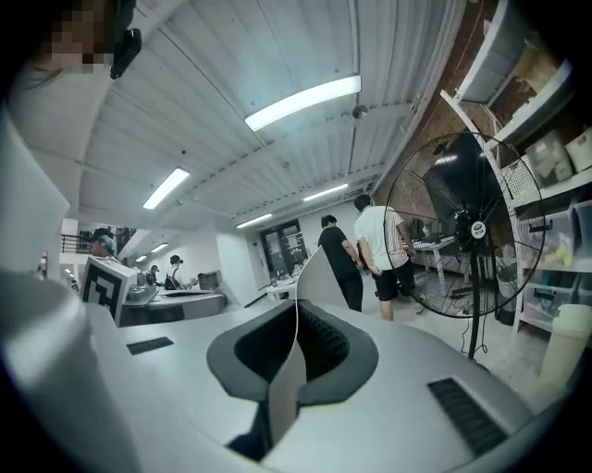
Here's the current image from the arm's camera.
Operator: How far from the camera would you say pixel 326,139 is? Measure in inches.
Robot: Pixel 326,139 sits about 87.5 in away.
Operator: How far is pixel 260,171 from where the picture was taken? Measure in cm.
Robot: 265.0 cm, roughly.
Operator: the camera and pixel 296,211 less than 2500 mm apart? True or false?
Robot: False.
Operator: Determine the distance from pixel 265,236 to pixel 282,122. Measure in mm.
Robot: Around 4443 mm, point to point.
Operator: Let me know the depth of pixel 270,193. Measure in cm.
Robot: Around 370.3 cm.
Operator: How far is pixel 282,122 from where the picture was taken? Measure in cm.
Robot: About 167.4 cm.
